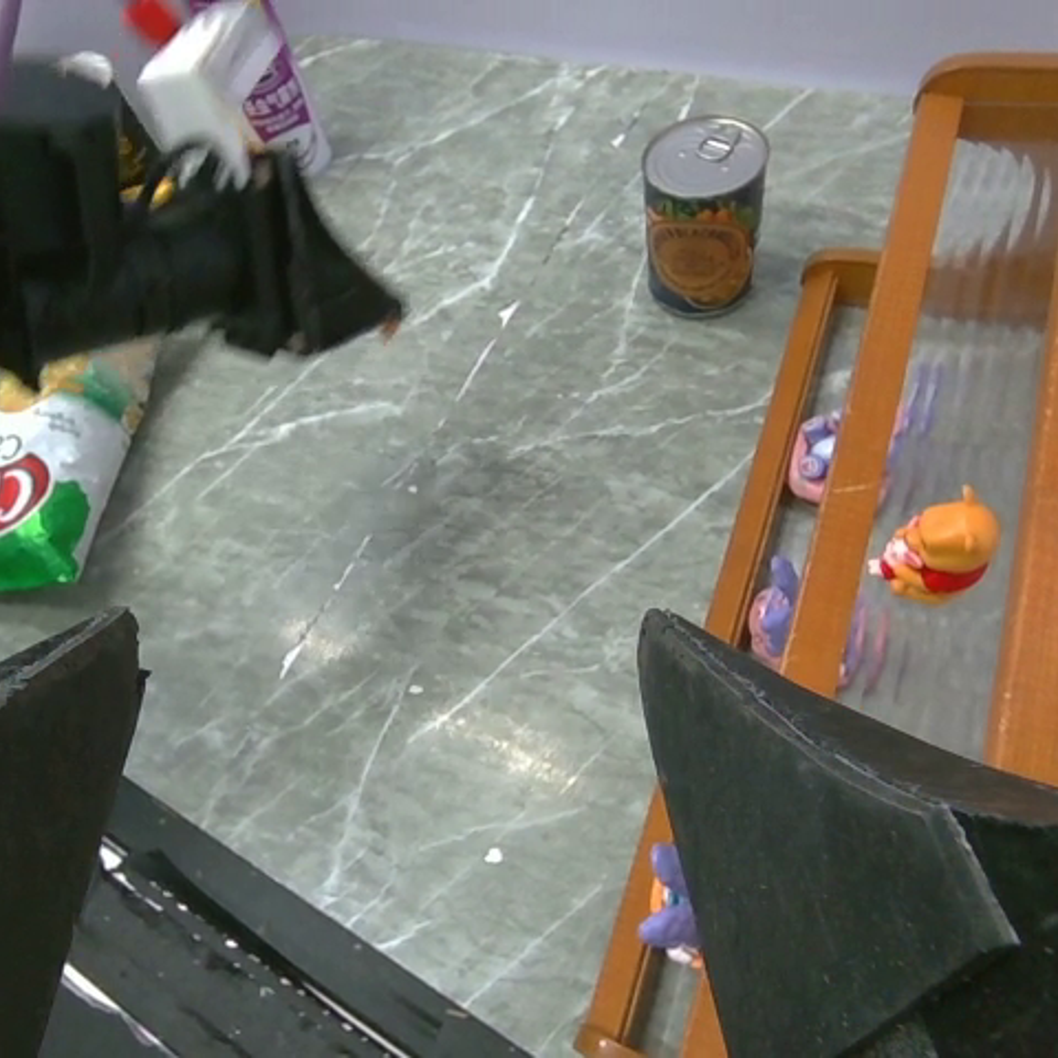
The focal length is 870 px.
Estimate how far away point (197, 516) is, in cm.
63.4
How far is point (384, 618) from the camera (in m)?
0.554
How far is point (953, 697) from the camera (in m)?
0.438
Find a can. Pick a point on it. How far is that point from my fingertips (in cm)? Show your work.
Where the fingertips would meet: pixel (387, 632), depth ≈ 14.9 cm
Can: pixel (706, 164), depth ≈ 52.6 cm
Ahead = object depth - fingertip depth = 52.6 - 14.9 = 37.7 cm
Right of the fingertips ≈ 18.2 cm
Down from the fingertips ≈ -23.9 cm
Distance = √(ahead² + right² + down²) = √(37.7² + 18.2² + (-23.9)²) = 48.2 cm
